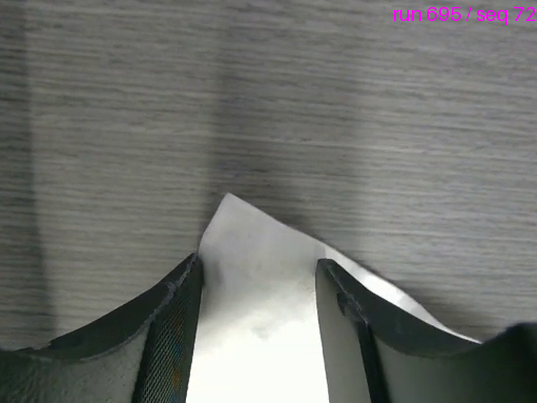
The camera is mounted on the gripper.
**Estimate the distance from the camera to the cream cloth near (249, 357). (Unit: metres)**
0.163 m.

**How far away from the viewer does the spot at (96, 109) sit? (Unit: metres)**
0.138 m.

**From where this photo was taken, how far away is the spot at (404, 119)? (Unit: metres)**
0.143 m.

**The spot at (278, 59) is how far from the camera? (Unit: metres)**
0.136 m.

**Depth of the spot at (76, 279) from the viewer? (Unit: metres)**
0.152 m.

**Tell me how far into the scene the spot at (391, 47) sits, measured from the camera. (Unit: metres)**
0.137 m.

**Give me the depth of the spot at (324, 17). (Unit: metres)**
0.134 m.

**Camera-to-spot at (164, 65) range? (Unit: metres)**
0.135 m.

